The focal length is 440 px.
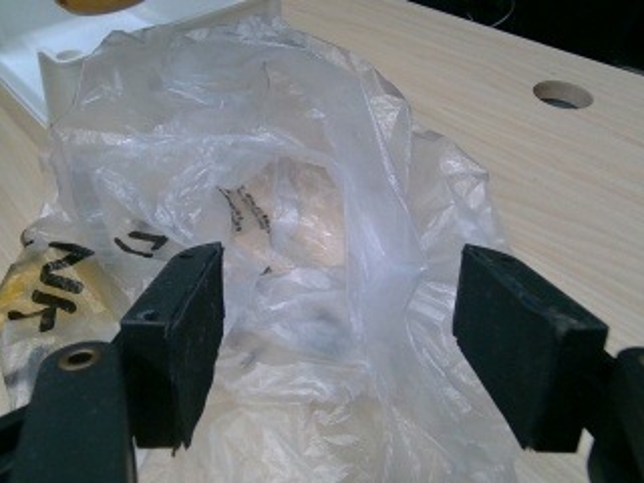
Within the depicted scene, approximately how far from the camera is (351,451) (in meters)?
0.187

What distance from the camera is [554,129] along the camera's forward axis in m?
0.363

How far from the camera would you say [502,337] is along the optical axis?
0.083m

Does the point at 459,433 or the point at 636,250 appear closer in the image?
the point at 459,433

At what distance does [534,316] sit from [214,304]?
0.196 ft

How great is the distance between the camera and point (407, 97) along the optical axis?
39.4 centimetres

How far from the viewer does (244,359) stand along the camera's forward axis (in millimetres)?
212

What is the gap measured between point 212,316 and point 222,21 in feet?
1.068

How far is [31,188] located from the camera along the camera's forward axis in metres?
0.306

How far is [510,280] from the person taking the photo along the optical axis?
0.084 m

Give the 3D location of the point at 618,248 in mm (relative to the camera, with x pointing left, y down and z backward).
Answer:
(-181, 4, -277)

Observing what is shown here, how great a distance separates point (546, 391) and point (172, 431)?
0.060m

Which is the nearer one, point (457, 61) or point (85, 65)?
point (85, 65)

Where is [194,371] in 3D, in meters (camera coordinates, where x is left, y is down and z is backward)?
(0.023, 0.023, -0.077)

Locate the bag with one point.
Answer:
(274,202)

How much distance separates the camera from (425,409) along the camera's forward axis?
165 millimetres

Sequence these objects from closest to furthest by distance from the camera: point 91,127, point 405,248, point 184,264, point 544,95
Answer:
point 184,264, point 405,248, point 91,127, point 544,95

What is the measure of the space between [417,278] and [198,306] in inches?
5.02
